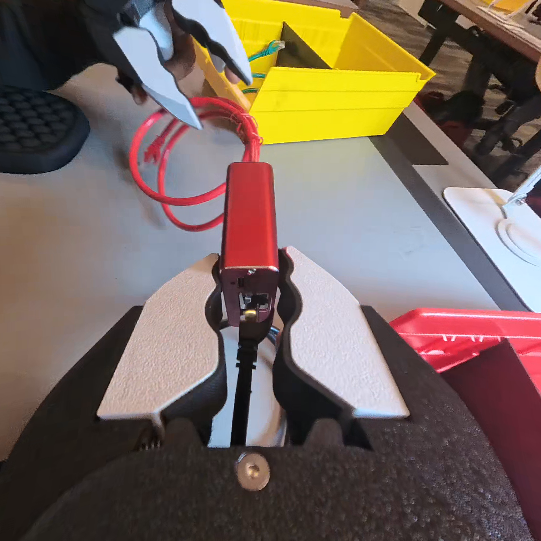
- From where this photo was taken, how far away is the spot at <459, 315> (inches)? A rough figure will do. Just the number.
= 7
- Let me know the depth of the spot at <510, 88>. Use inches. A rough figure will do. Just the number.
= 57
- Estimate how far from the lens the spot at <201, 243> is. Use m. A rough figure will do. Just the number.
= 0.28
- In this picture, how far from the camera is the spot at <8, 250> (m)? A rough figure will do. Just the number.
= 0.22
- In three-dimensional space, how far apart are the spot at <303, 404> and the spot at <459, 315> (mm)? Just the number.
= 145
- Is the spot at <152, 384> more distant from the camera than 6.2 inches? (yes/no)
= No
